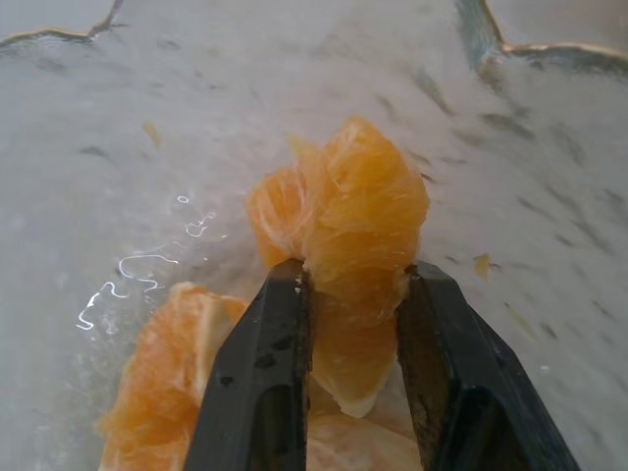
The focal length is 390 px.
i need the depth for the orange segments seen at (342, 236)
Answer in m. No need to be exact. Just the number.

0.08

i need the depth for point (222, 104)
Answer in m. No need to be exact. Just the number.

0.13

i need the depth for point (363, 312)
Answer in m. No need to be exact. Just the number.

0.09

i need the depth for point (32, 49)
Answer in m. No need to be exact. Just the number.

0.15

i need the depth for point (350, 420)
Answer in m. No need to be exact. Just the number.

0.10

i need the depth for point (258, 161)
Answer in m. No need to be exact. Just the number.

0.12

